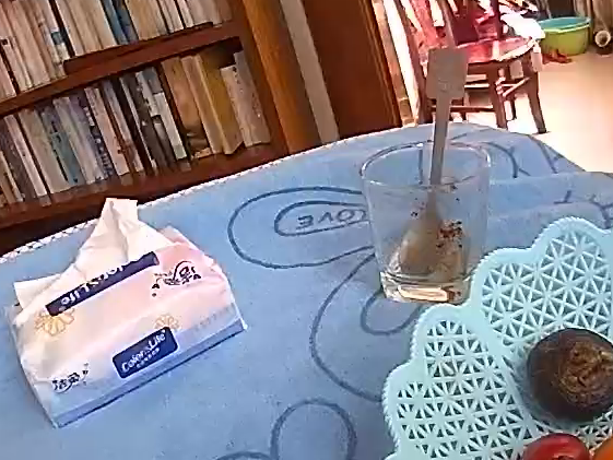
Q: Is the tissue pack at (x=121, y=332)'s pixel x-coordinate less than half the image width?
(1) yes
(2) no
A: 1
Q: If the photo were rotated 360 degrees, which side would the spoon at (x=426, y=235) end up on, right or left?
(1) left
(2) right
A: 2
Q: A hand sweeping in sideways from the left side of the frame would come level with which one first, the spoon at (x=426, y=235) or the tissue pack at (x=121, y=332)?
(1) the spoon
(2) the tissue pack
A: 2
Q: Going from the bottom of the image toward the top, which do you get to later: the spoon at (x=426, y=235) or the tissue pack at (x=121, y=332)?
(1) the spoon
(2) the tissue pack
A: 1
